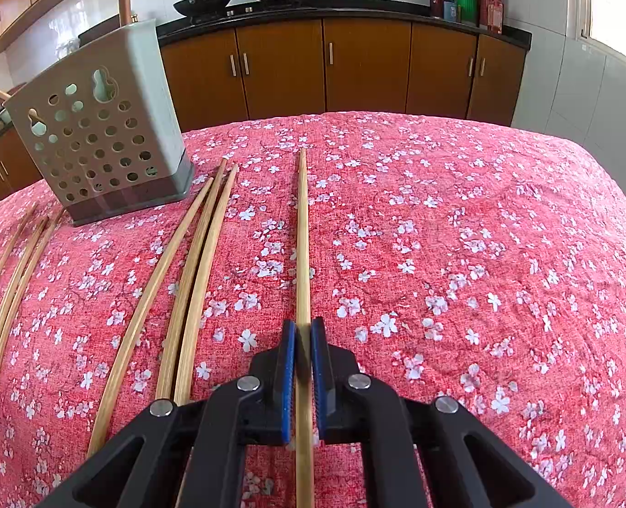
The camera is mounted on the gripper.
The depth at point [137, 322] is 0.13 m.
Straight-line distance, point [410, 299] to point [493, 204]: 0.13 m.
From the viewpoint of this photo, point [410, 299] is 0.14 m away.
The estimated depth of point [320, 444] from the camera is 0.09 m.
When point [343, 326] and point [301, 60] are compared by distance to the camera, the closer is point [343, 326].
